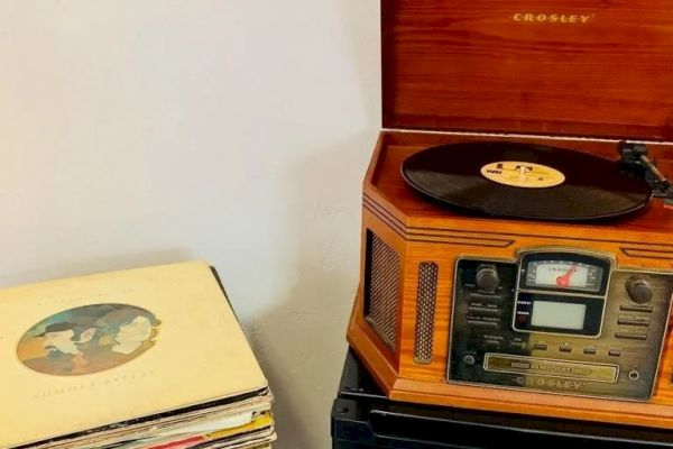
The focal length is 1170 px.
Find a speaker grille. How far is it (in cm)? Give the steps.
Pixel: (381, 289)
Opposite edges: (372, 232), (390, 348)
Span in pixels = √((390 - 372)² + (348 - 232)²) = 117 px
Physical span ≈ 13.9 cm
Depth = focal length × physical span / span in pixels = 1170 × 13.9 / 117 = 139.0 cm
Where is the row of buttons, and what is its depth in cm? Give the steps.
Pixel: (587, 349)
Opposite edges: (533, 346), (620, 353)
Span in pixels = √((620 - 533)² + (353 - 346)²) = 87 px
Physical span ≈ 9.7 cm
Depth = focal length × physical span / span in pixels = 1170 × 9.7 / 87 = 130.4 cm
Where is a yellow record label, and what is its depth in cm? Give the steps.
Pixel: (523, 174)
Opposite edges: (481, 170), (564, 179)
Span in pixels = √((564 - 481)² + (179 - 170)²) = 83 px
Physical span ≈ 9.8 cm
Depth = focal length × physical span / span in pixels = 1170 × 9.8 / 83 = 138.1 cm
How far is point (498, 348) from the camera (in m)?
1.313
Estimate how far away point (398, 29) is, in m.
1.499
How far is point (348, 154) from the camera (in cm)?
166.1
